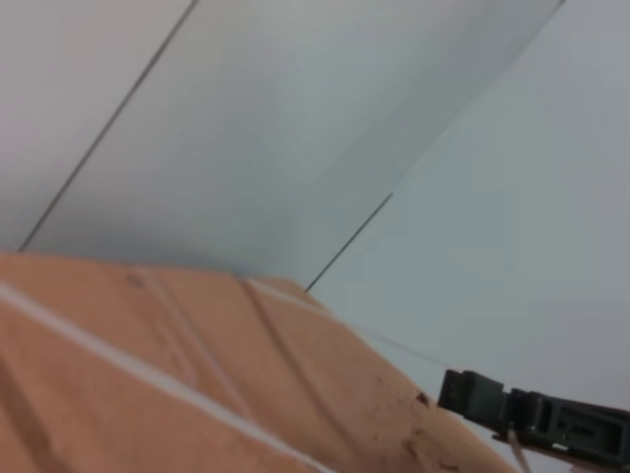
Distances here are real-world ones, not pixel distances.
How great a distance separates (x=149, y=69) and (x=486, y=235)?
42.4 centimetres

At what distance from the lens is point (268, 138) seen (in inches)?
26.20

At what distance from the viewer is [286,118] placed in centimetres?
65.9

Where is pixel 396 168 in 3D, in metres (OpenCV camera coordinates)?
(0.111, -0.090, 0.762)

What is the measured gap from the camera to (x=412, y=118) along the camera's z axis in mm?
728

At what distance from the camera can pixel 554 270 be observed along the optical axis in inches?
26.94

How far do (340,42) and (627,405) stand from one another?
48.8 centimetres

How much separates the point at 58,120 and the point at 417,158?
0.42 meters

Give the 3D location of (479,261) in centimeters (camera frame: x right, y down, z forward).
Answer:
(20.6, 2.7, 72.4)

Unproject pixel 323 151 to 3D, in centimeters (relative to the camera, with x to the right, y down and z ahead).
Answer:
(1.8, -10.4, 70.6)

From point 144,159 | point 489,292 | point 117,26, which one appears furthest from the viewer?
point 489,292

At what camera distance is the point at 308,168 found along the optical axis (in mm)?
713

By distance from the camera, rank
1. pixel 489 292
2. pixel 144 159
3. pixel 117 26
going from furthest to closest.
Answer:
pixel 489 292 > pixel 144 159 > pixel 117 26

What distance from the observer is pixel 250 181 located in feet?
2.27

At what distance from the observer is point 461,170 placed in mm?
740

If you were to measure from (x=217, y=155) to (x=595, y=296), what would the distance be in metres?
0.44

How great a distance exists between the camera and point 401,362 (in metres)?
0.76

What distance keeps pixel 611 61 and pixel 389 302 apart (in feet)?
1.23

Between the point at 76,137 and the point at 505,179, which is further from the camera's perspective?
the point at 505,179

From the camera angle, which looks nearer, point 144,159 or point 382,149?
point 144,159

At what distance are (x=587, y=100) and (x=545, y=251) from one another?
0.18 m

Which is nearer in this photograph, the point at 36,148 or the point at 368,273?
the point at 36,148

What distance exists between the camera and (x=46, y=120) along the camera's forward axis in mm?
549
